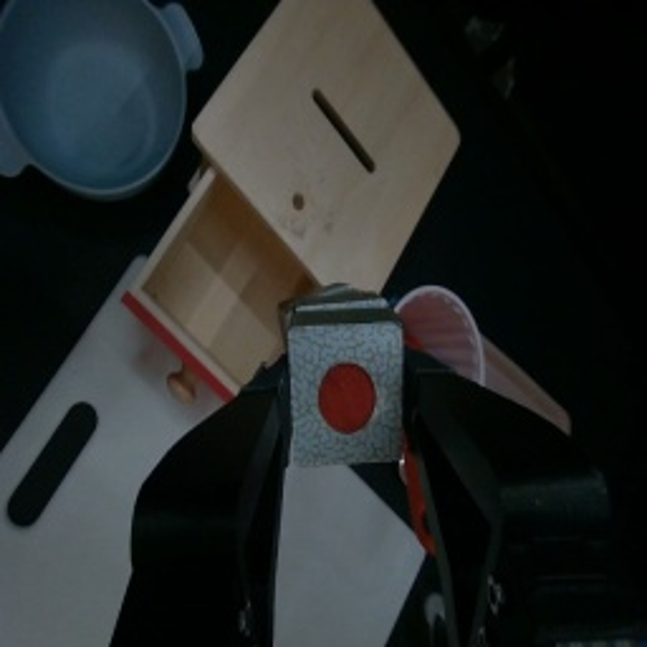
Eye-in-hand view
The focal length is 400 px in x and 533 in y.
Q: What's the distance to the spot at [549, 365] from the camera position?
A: 0.494 m
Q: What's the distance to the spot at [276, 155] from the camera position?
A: 0.261 m
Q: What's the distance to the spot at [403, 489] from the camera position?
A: 0.415 m
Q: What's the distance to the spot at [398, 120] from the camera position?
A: 0.292 m
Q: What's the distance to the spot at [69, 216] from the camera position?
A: 0.313 m
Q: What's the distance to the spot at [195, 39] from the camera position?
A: 0.344 m
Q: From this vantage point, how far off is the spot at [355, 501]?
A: 0.395 m
